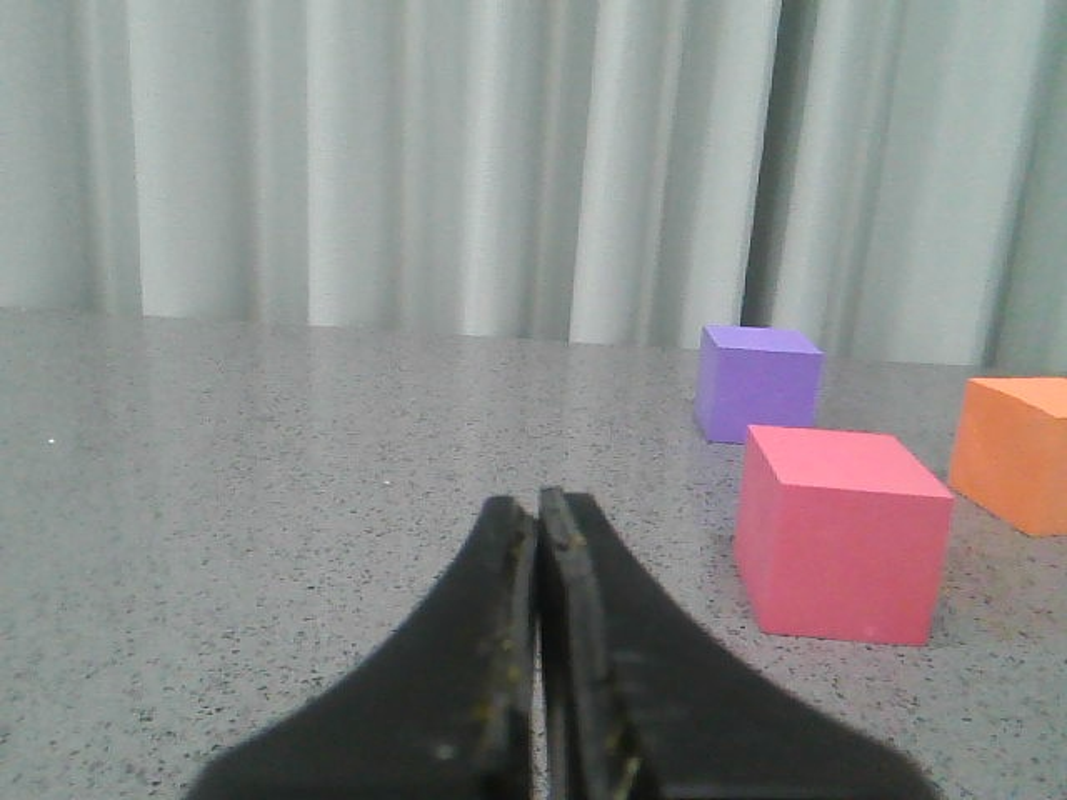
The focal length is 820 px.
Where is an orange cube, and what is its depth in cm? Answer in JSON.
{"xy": [1014, 452], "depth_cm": 40.3}
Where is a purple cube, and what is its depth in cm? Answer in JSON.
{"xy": [761, 380], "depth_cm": 48.0}
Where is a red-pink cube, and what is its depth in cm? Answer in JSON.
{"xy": [841, 534], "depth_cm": 29.1}
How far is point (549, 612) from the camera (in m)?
0.108
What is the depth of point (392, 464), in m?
0.433
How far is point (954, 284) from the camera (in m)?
0.707
